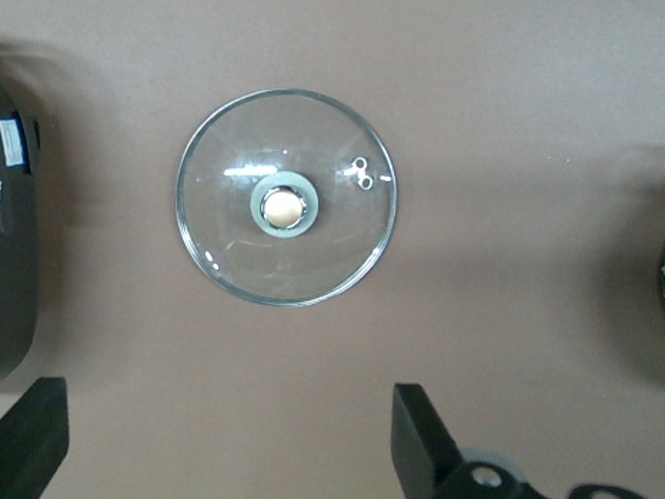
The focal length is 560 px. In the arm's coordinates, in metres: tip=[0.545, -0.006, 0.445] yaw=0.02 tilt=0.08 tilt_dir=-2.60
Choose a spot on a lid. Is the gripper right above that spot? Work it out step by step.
Lid: pixel (284, 187)
Going straight down, the gripper lands at: (281, 217)
Offset right in the picture ≈ 0.003 m
Offset up in the picture ≈ 0.028 m
Picture right, in the arm's axes = (cos(yaw), sin(yaw)) = (cos(0.02), sin(0.02)) = (1.000, 0.020)
Picture up, in the arm's axes = (-sin(yaw), cos(yaw)) = (-0.020, 1.000)
Move = offset right × picture right + offset up × picture up = 0.003 × (1.000, 0.020) + 0.028 × (-0.020, 1.000) = (0.002, 0.028) m
Goal = tip + move = (0.545, -0.006) + (0.002, 0.028) = (0.547, 0.022) m
Length of the move = √(0.002² + 0.028²) = 0.028 m
Lined up (within 0.02 m)? 0.028 ≥ 0.02, so no
